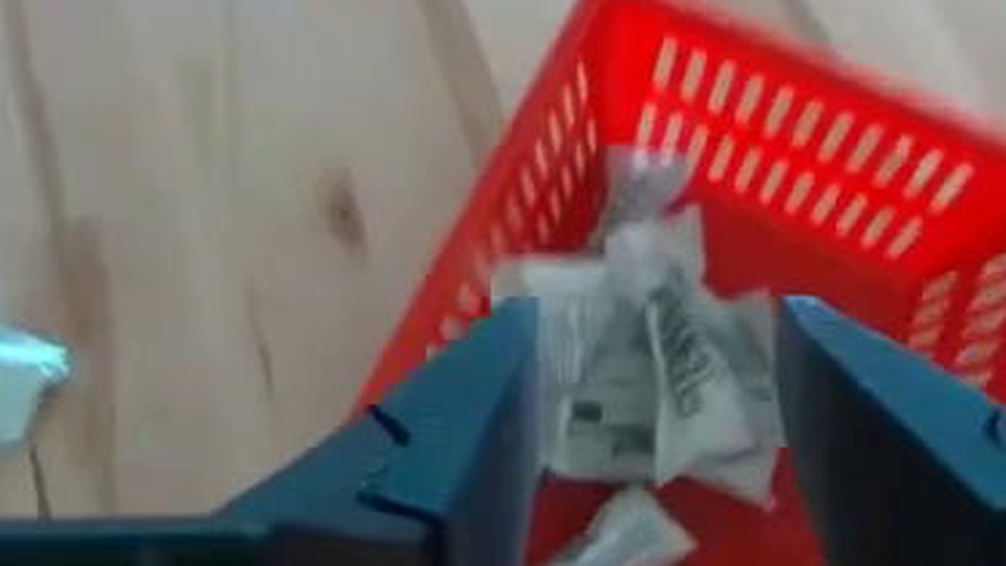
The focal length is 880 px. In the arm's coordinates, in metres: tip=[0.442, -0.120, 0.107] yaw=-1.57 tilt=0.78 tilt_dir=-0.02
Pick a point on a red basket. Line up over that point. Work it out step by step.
Red basket: at (869, 187)
Spot straight below the gripper: (634, 453)
Gap right in the image ≈ 0.056 m
Gap up in the image ≈ 0.058 m
Image right, in the arm's axes = (cos(yaw), sin(yaw)) = (cos(-1.57), sin(-1.57)) = (0.001, -1.000)
Image up, in the arm's axes = (-sin(yaw), cos(yaw)) = (1.000, 0.001)
Move = gap right × image right + gap up × image up = 0.056 × (0.001, -1.000) + 0.058 × (1.000, 0.001) = (0.058, -0.056) m
Goal = tip + move = (0.442, -0.120) + (0.058, -0.056) = (0.500, -0.176) m
Length of the move = √(0.058² + (-0.056)²) = 0.081 m
Lined up to begin with (within 0.02 m)? 0.081 ≥ 0.02, so no
